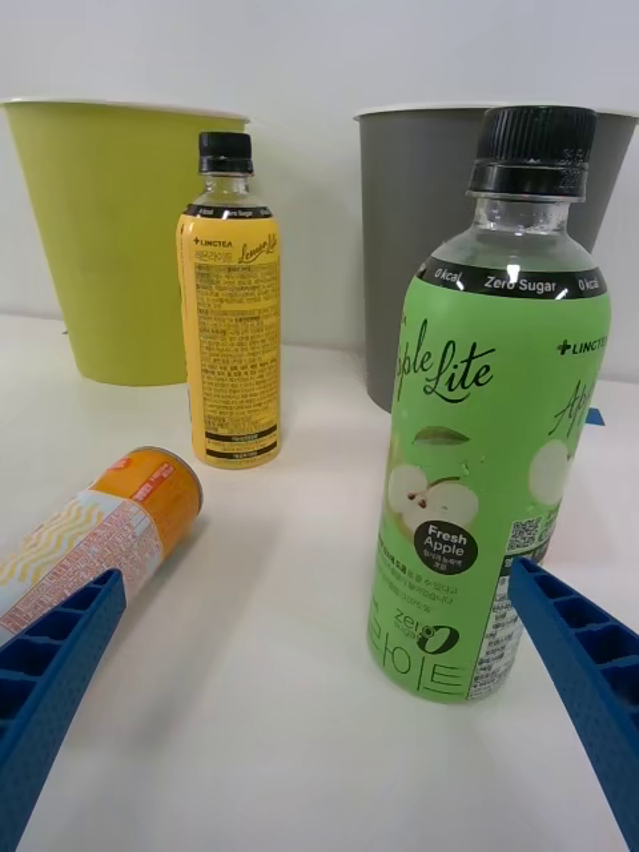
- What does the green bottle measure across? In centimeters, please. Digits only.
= 5.8
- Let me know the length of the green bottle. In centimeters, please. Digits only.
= 20.4
